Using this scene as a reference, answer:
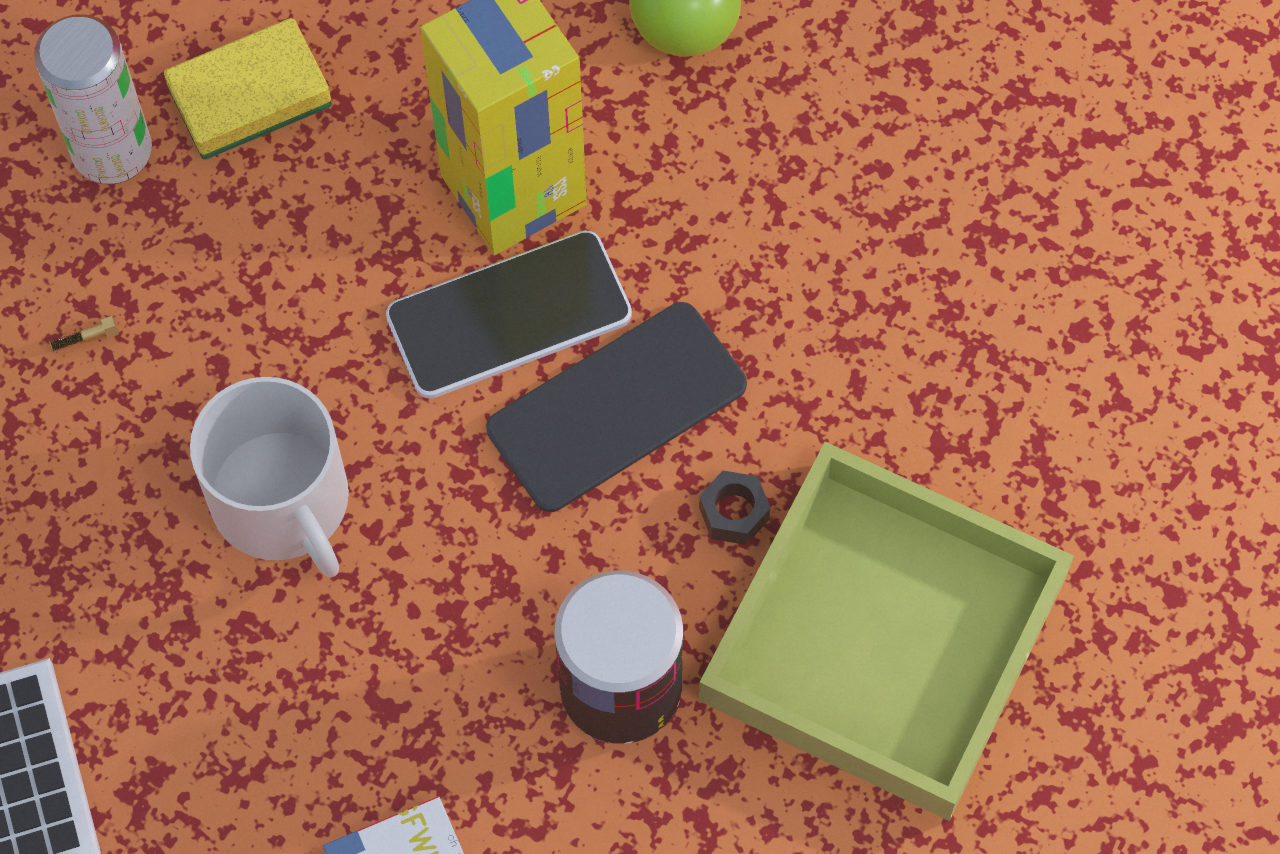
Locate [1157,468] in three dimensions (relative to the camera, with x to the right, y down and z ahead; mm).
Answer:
(324, 26, 1900)

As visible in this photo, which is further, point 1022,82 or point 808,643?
point 1022,82

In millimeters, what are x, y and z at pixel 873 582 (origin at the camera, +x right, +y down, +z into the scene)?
(144, 96, 1869)

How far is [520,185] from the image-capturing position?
74.63 inches

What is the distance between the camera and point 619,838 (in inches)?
71.28

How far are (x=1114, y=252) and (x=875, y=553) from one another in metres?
0.262

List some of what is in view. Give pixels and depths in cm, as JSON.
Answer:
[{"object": "mug", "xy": [271, 470], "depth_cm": 189.9}, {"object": "can", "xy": [619, 656], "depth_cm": 173.9}]

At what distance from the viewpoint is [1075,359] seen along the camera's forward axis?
193.0cm

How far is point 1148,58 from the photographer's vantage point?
2014 mm

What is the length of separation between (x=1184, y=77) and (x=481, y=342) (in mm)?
500

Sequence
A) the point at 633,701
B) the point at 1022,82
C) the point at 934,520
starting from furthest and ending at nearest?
the point at 1022,82 → the point at 934,520 → the point at 633,701

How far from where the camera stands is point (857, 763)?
1801 millimetres

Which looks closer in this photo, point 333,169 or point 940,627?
point 940,627

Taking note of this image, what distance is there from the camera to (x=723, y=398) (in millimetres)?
1912

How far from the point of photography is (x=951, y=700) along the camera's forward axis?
1839 mm

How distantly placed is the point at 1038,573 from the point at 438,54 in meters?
0.484

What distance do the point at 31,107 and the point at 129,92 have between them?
0.415 feet

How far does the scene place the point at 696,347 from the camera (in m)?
1.925
